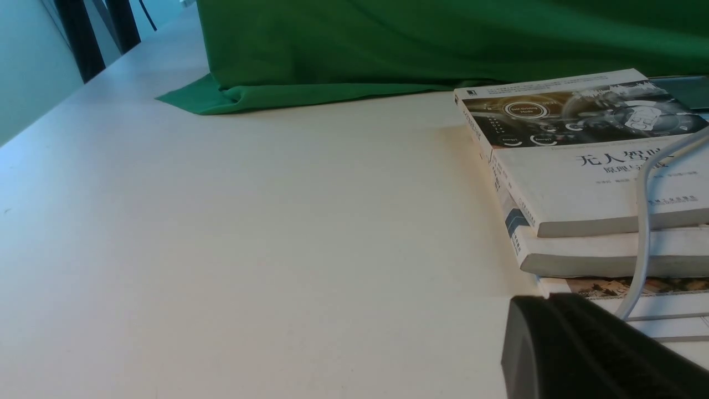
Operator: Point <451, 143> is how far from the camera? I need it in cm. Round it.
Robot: Looks like 48 centimeters.
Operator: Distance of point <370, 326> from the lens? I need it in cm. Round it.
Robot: Maybe 29 centimeters.
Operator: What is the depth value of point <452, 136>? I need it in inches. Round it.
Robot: Looks like 19 inches.
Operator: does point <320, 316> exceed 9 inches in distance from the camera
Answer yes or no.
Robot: Yes
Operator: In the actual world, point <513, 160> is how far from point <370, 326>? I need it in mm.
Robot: I'd say 152 millimeters.
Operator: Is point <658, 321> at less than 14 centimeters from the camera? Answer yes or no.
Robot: No
